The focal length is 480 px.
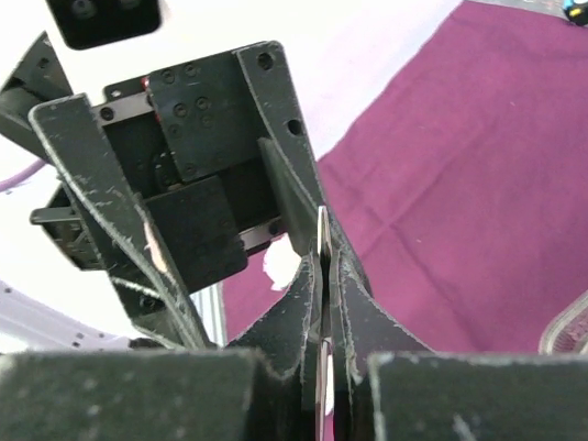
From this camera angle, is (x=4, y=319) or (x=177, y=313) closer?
(x=177, y=313)

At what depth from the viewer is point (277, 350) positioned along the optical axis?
78 millimetres

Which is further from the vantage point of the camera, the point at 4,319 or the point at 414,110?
the point at 414,110

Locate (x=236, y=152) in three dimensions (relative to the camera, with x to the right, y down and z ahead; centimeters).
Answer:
(-2.6, -3.2, 22.3)

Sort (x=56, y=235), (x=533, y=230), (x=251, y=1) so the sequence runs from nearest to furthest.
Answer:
1. (x=56, y=235)
2. (x=533, y=230)
3. (x=251, y=1)

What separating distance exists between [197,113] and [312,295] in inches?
5.18

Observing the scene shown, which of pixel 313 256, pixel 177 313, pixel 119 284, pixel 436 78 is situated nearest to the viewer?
pixel 313 256

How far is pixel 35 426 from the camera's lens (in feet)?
0.11

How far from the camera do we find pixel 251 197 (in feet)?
0.79

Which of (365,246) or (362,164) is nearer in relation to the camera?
(365,246)

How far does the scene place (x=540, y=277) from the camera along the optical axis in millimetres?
371

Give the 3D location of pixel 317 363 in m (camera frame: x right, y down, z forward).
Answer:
(0.004, 0.022, 0.074)

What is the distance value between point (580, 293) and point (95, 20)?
1.160 feet

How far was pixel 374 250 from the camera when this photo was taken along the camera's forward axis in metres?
0.55

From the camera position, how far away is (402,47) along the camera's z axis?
2.564ft

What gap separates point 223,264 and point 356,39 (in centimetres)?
63.2

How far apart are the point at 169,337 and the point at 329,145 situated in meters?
0.68

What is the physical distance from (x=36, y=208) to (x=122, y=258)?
0.17m

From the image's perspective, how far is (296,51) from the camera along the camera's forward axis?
757mm

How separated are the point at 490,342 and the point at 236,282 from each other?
18.77 inches

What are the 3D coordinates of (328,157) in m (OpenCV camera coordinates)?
(0.056, -0.100, 0.755)

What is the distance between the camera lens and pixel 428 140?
1.903 feet

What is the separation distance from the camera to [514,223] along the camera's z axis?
0.42 meters
